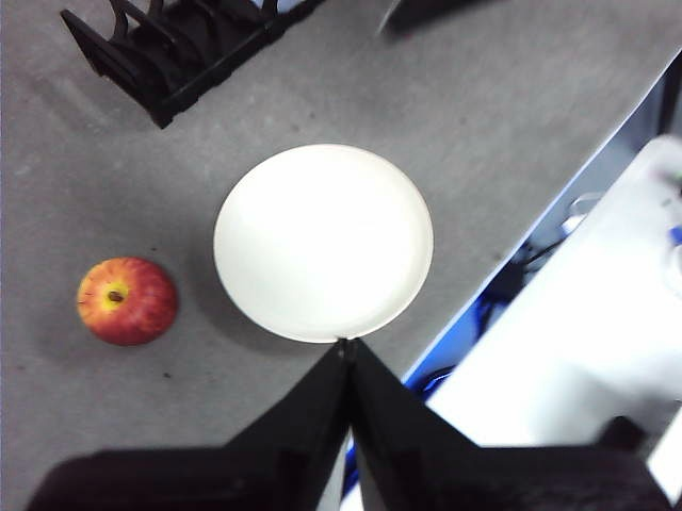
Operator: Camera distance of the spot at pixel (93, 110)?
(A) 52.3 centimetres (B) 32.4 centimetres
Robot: (A) 52.3 centimetres
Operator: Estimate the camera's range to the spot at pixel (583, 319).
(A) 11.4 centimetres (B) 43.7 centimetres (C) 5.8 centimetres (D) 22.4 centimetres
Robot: (B) 43.7 centimetres
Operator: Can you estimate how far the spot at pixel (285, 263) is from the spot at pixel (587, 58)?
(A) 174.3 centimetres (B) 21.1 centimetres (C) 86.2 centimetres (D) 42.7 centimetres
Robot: (D) 42.7 centimetres
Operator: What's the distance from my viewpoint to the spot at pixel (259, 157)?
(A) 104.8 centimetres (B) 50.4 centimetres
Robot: (B) 50.4 centimetres
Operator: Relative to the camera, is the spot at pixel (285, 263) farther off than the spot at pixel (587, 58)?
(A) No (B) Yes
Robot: (A) No
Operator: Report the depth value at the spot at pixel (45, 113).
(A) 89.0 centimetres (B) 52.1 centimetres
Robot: (B) 52.1 centimetres
